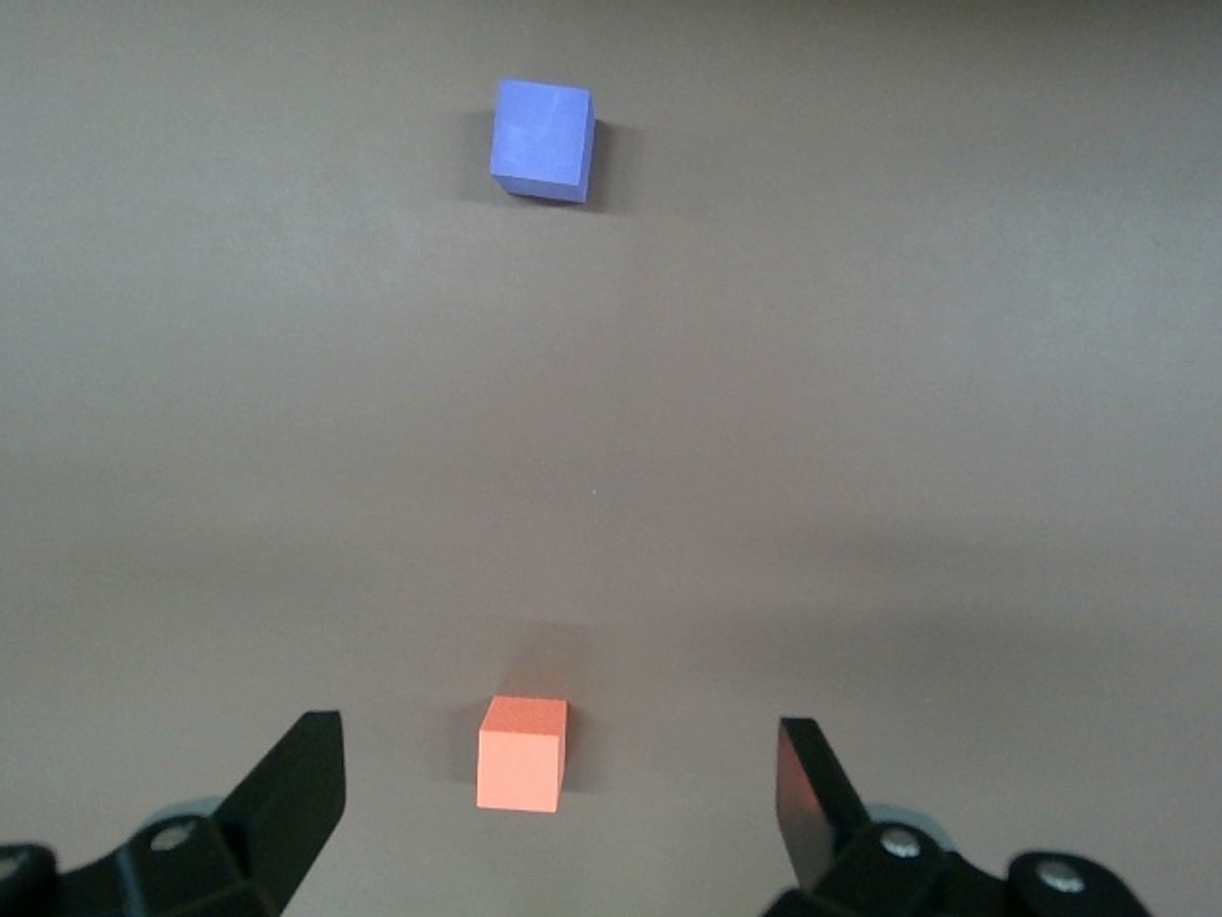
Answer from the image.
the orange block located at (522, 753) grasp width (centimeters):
7
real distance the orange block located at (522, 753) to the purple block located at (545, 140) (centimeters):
43
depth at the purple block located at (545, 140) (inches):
19
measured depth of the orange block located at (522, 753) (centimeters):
55
